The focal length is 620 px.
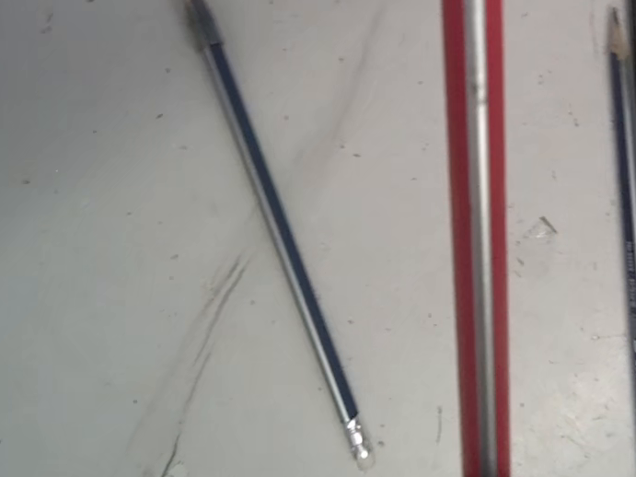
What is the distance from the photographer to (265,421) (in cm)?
25.3

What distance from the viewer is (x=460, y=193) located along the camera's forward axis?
7.2cm

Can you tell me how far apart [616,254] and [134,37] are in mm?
195

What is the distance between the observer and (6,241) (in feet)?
0.828

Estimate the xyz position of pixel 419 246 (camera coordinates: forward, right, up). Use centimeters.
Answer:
(23.9, 3.9, -0.3)

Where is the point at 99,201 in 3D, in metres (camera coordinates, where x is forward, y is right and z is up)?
(0.248, -0.072, 0.014)

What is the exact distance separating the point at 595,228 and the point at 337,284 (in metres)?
0.103

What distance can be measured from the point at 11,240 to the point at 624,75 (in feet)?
0.747

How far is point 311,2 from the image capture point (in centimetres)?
23.1

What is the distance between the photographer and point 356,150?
9.31 inches

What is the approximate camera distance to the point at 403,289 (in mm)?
241

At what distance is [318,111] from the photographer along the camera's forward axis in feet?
0.774

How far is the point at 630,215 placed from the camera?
227 millimetres

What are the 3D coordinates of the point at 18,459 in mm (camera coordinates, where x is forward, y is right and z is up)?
(262, -97, -69)

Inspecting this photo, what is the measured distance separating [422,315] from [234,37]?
0.389 ft

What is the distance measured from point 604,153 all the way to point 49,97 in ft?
0.662

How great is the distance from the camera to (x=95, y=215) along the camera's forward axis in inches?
9.78
